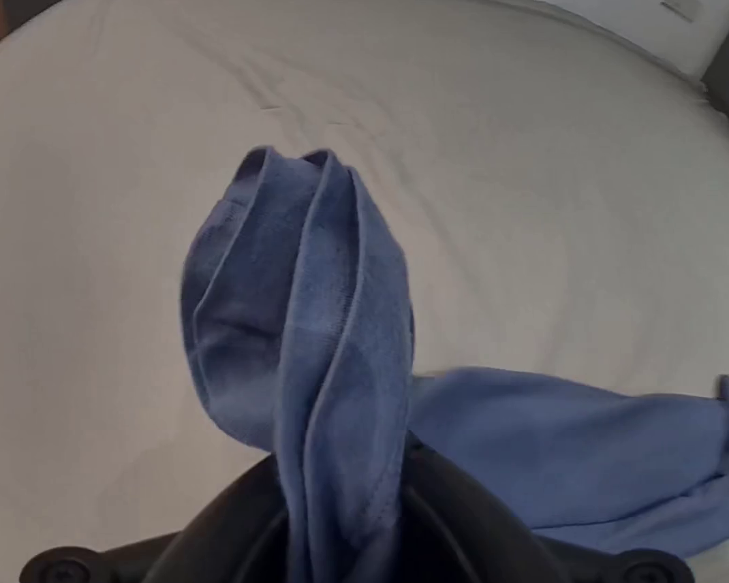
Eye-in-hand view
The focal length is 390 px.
| the spot at [126, 322] distance from lens | 0.235m |
| depth to the spot at [300, 150] | 0.347m |
| measured depth of the spot at [256, 146] | 0.340m |
| d(the spot at [300, 150], the spot at [126, 322]) | 0.219m |
| the spot at [380, 51] distance to camera | 0.492m |
